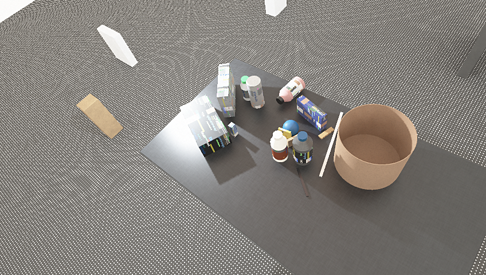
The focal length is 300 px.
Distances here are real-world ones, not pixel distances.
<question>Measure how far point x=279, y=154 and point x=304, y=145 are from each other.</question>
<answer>about 0.100 metres</answer>
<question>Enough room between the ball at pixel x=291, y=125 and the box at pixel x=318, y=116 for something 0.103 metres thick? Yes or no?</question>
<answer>no</answer>
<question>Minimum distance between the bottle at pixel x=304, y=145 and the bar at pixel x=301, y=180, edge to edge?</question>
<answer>about 0.012 metres</answer>
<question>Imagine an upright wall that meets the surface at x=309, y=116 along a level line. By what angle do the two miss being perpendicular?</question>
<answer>about 90°</answer>
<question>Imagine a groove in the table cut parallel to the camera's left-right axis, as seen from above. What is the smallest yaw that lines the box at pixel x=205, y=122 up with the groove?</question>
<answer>about 64°</answer>
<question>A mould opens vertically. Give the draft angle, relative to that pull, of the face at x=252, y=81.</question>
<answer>about 90°</answer>
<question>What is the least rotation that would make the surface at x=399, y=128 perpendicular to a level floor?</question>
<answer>about 0°</answer>
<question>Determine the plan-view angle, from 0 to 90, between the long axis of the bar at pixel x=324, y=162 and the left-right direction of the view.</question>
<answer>about 66°</answer>
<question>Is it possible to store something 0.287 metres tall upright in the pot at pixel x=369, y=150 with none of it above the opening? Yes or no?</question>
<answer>no</answer>
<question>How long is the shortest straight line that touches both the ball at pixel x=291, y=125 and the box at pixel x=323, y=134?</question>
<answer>about 0.071 metres</answer>
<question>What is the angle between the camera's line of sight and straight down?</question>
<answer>about 35°</answer>
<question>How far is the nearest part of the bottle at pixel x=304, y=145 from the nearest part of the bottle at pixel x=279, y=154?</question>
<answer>about 0.017 metres</answer>
